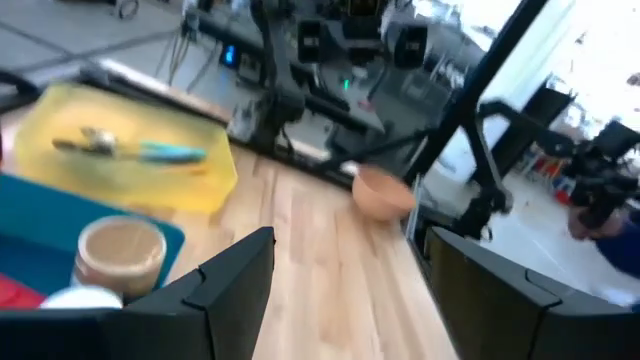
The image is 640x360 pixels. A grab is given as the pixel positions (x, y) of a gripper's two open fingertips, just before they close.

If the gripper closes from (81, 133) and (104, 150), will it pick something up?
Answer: No

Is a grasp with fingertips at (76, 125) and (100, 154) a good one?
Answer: No

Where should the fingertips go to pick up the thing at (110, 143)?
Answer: [[68, 133], [122, 149]]

